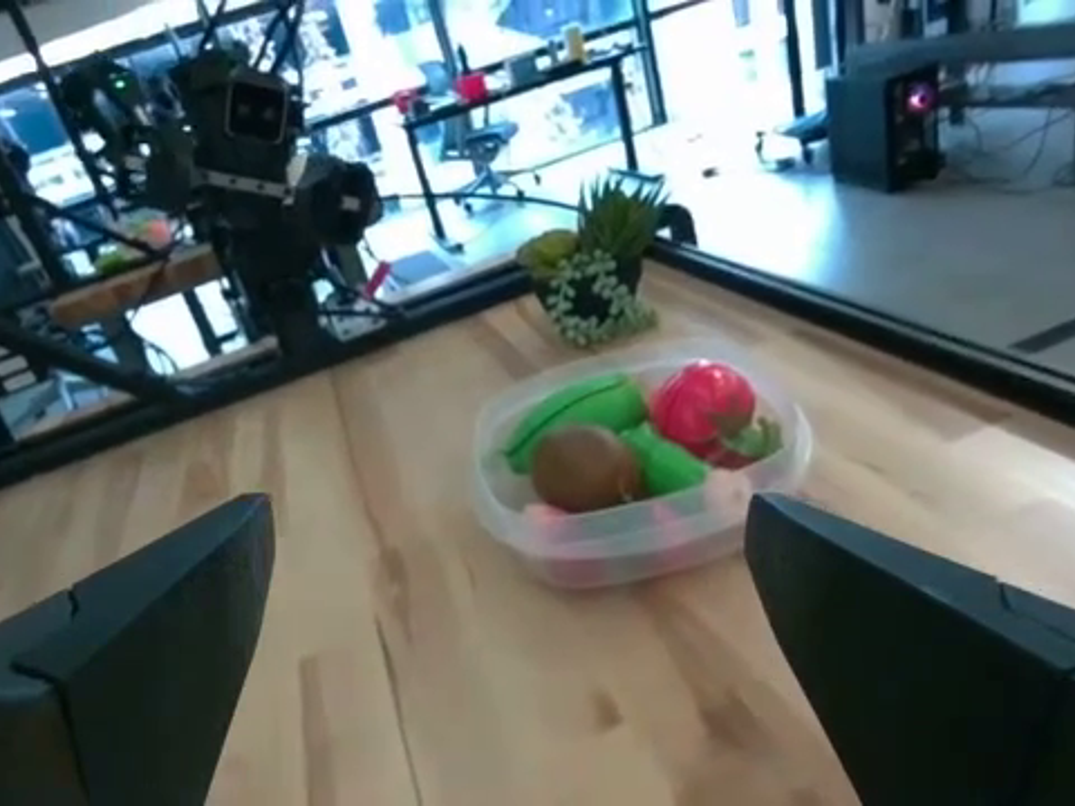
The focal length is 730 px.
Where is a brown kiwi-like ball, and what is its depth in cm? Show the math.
Location: (583, 460)
Edge pixels: (531, 469), (639, 469)
Apparent size = 639 - 531 = 108 px
Physical size: about 5.6 cm
Distance from the camera = focal length * physical size / apparent size = 730 * 5.6 / 108 = 37.9 cm
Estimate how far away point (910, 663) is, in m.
0.076
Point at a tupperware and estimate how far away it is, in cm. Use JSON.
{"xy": [637, 540], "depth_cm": 32.5}
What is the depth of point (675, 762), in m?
0.265
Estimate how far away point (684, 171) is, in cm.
470.3
